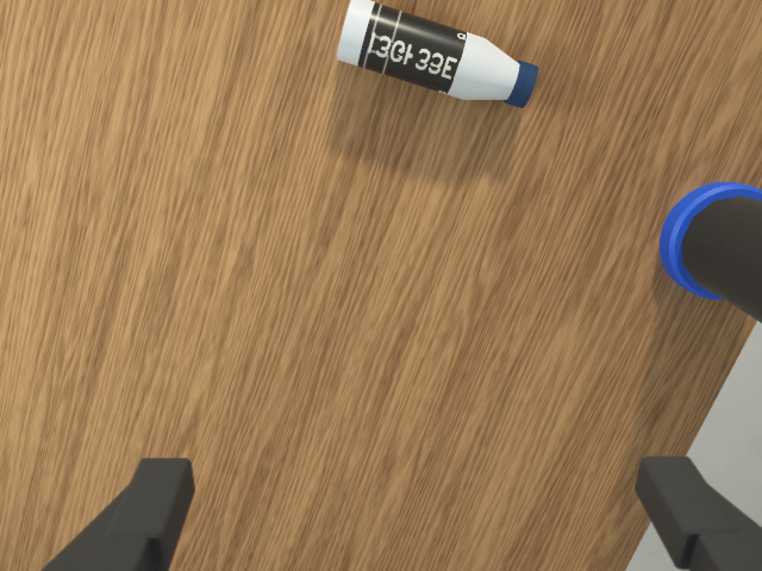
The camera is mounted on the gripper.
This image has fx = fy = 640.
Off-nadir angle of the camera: 16 degrees
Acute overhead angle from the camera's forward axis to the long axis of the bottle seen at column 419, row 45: 70 degrees
